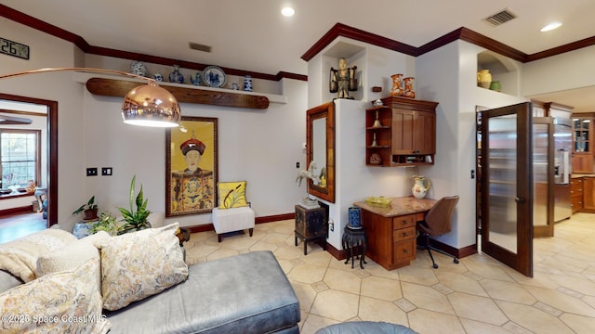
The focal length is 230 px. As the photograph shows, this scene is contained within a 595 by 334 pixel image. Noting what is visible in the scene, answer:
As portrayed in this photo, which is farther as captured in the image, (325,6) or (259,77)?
(259,77)

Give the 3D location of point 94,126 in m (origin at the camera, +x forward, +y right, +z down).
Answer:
(3.34, -3.00, -0.60)

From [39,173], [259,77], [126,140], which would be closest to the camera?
[126,140]

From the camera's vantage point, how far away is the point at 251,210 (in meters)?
3.97

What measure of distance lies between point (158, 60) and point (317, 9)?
279 centimetres

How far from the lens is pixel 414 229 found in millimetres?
2730

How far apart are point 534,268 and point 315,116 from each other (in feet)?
10.9

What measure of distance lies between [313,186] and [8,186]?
7.32 meters

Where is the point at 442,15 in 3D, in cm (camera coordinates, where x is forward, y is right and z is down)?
(260, 167, -175)

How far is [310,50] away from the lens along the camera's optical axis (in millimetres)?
3408

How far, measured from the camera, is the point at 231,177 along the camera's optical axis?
4.23 meters

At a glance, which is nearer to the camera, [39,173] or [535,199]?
[535,199]

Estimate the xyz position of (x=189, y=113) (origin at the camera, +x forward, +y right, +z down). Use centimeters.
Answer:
(385, -185, -91)

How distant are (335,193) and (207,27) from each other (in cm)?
270

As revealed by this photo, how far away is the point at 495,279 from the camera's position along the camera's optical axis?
8.16 ft

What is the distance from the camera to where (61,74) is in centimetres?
294

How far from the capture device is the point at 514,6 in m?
2.45

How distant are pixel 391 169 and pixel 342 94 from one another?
1.30 metres

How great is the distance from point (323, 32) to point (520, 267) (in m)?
3.66

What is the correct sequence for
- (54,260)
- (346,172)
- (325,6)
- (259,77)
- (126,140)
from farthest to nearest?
(259,77), (126,140), (346,172), (325,6), (54,260)

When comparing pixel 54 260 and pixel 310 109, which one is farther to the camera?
pixel 310 109

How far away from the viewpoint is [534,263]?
9.43ft

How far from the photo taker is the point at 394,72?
3285mm
